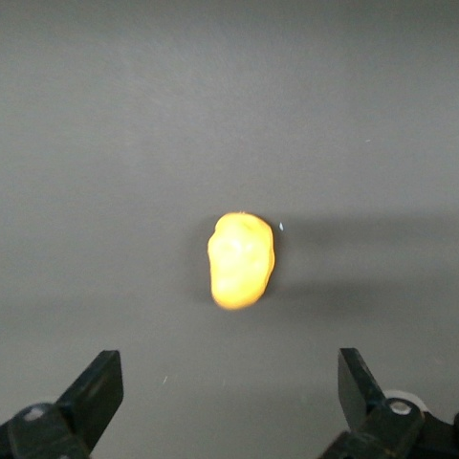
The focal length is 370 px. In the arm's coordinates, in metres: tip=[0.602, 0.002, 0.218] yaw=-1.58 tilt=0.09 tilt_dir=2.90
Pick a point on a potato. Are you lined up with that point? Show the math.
Potato: at (240, 259)
Where the gripper would land: (247, 268)
Gap right in the picture ≈ -0.005 m
Gap up in the picture ≈ 0.008 m
Picture right, in the arm's axes = (cos(yaw), sin(yaw)) = (cos(-1.58), sin(-1.58)) = (-0.009, -1.000)
Picture up, in the arm's axes = (-sin(yaw), cos(yaw)) = (1.000, -0.009)
Move = gap right * picture right + gap up * picture up = -0.005 * (-0.009, -1.000) + 0.008 * (1.000, -0.009) = (0.008, 0.005) m
New position = tip + move = (0.602, 0.002) + (0.008, 0.005) = (0.610, 0.007) m
Distance to move = sqrt(0.008^2 + 0.005^2) = 0.009 m
Lined up (within 0.02 m)? 0.009 < 0.02, so yes
